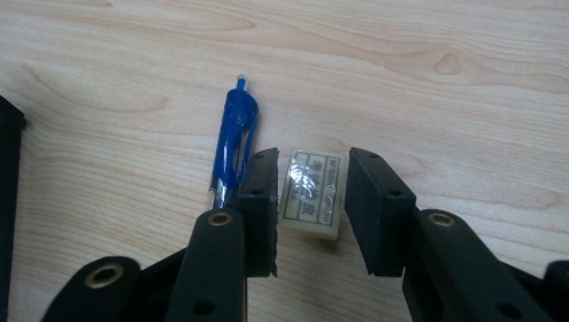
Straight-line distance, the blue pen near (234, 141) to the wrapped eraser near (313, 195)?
0.042m
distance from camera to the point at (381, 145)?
0.128m
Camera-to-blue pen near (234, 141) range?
0.124m
